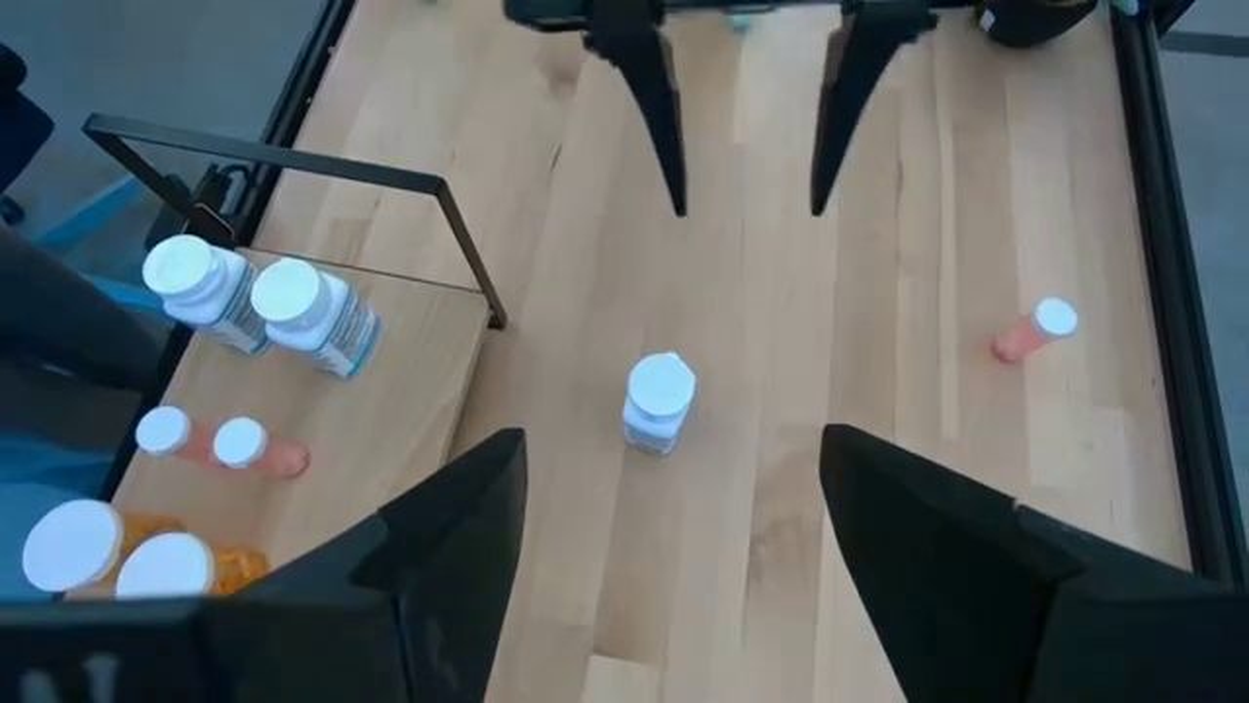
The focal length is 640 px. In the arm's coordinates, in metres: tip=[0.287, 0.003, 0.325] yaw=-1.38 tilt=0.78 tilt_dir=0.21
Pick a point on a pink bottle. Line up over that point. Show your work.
Pink bottle: at (1050, 323)
Spot straight below the gripper: (649, 582)
Offset right in the picture ≈ 0.266 m
Offset up in the picture ≈ 0.154 m
Picture right, in the arm's axes = (cos(yaw), sin(yaw)) = (cos(-1.38), sin(-1.38)) = (0.190, -0.982)
Picture up, in the arm's axes = (-sin(yaw), cos(yaw)) = (0.982, 0.190)
Move = offset right · picture right + offset up · picture up = 0.266 · (0.190, -0.982) + 0.154 · (0.982, 0.190) = (0.202, -0.232) m
Target = tip + move = (0.287, 0.003) + (0.202, -0.232) = (0.489, -0.229) m
Distance to move = √(0.202² + (-0.232)²) = 0.308 m
Lined up to begin with (within 0.02 m)? 0.308 ≥ 0.02, so no
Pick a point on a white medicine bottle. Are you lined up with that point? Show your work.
White medicine bottle: at (660, 377)
Spot straight below the gripper: (649, 582)
Offset right in the picture ≈ 0.007 m
Offset up in the picture ≈ 0.111 m
Picture right, in the arm's axes = (cos(yaw), sin(yaw)) = (cos(-1.38), sin(-1.38)) = (0.190, -0.982)
Picture up, in the arm's axes = (-sin(yaw), cos(yaw)) = (0.982, 0.190)
Move = offset right · picture right + offset up · picture up = 0.007 · (0.190, -0.982) + 0.111 · (0.982, 0.190) = (0.110, 0.014) m
Target = tip + move = (0.287, 0.003) + (0.110, 0.014) = (0.397, 0.017) m
Distance to move = √(0.110² + 0.014²) = 0.111 m
Lined up (within 0.02 m)? 0.111 ≥ 0.02, so no
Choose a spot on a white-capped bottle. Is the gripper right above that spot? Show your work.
White-capped bottle: at (198, 274)
Spot straight below the gripper: (649, 582)
Offset right in the picture ≈ -0.260 m
Offset up in the picture ≈ 0.158 m
Picture right, in the arm's axes = (cos(yaw), sin(yaw)) = (cos(-1.38), sin(-1.38)) = (0.190, -0.982)
Picture up, in the arm's axes = (-sin(yaw), cos(yaw)) = (0.982, 0.190)
Move = offset right · picture right + offset up · picture up = -0.260 · (0.190, -0.982) + 0.158 · (0.982, 0.190) = (0.106, 0.285) m
Target = tip + move = (0.287, 0.003) + (0.106, 0.285) = (0.393, 0.288) m
Distance to move = √(0.106² + 0.285²) = 0.304 m
Lined up (within 0.02 m)? 0.304 ≥ 0.02, so no
